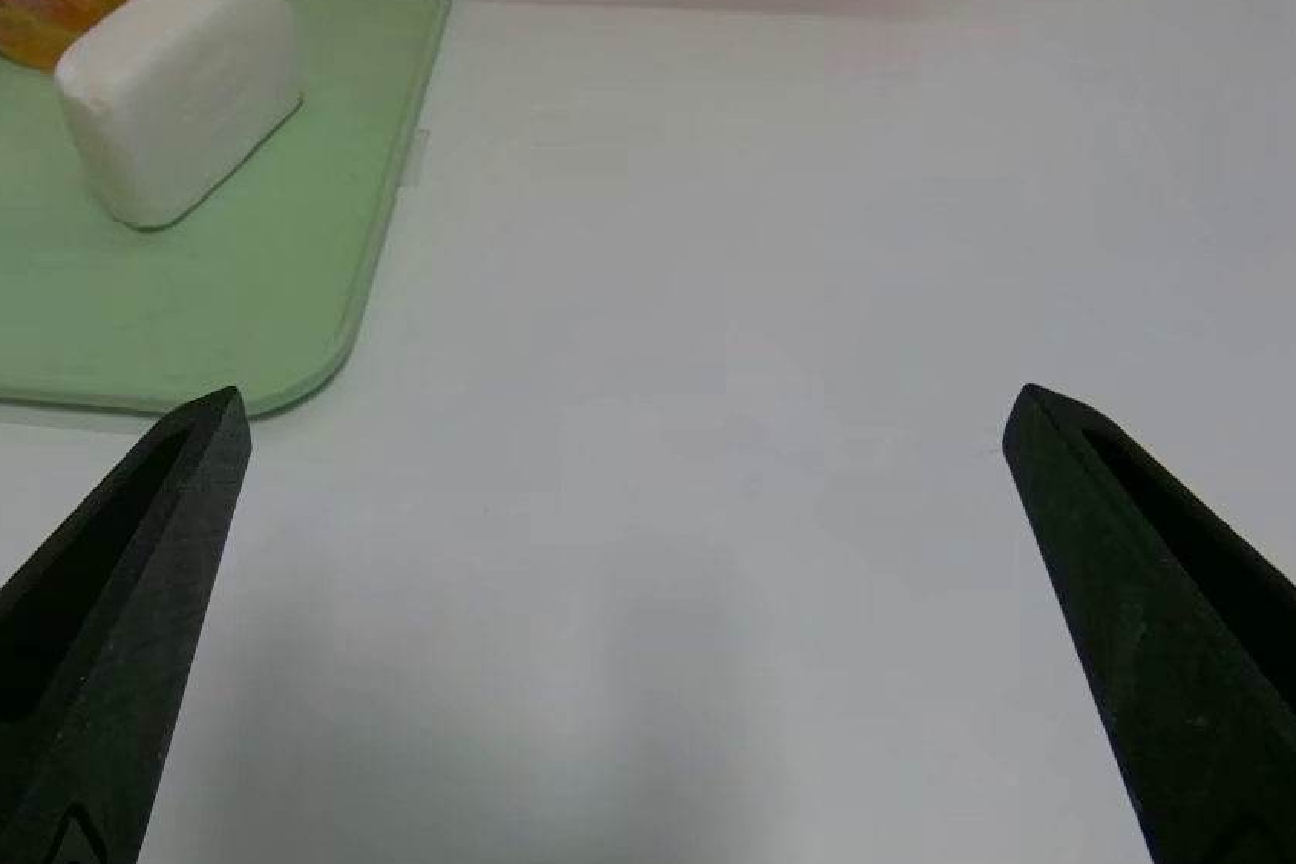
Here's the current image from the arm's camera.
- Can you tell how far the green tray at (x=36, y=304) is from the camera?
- ~0.320 metres.
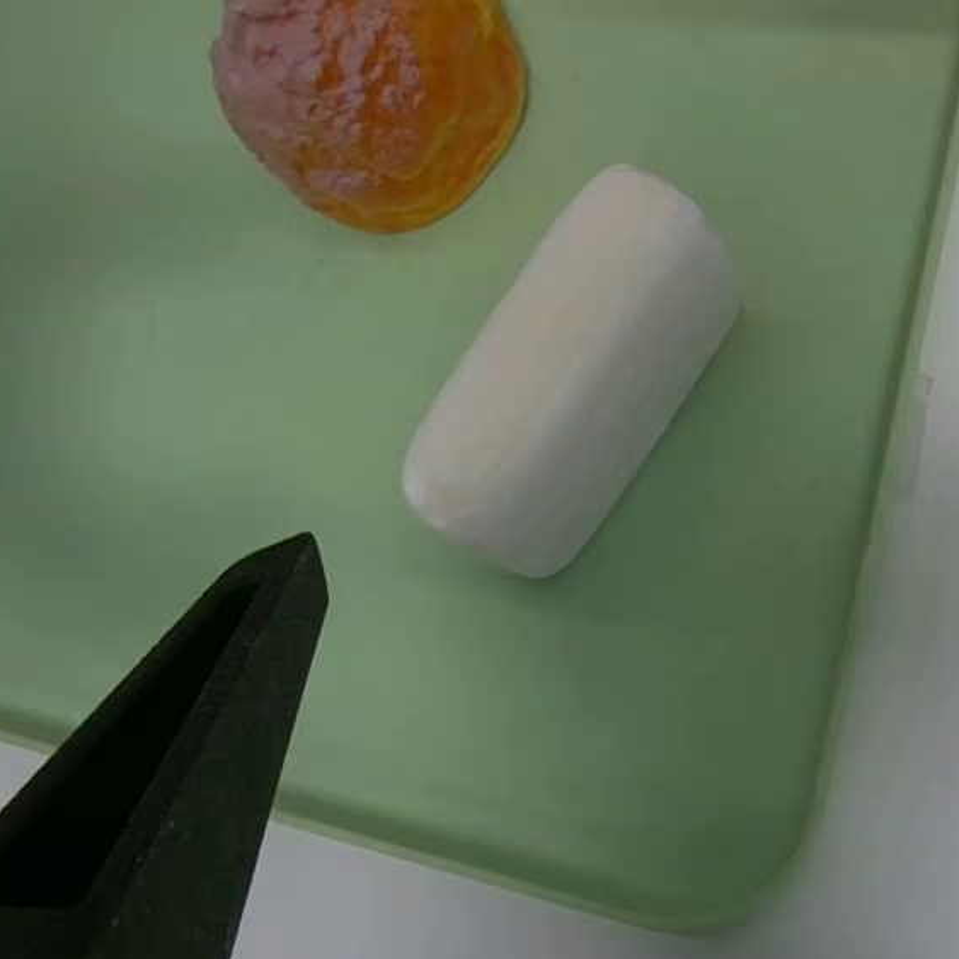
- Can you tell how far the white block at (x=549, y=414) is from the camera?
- ~0.223 metres.
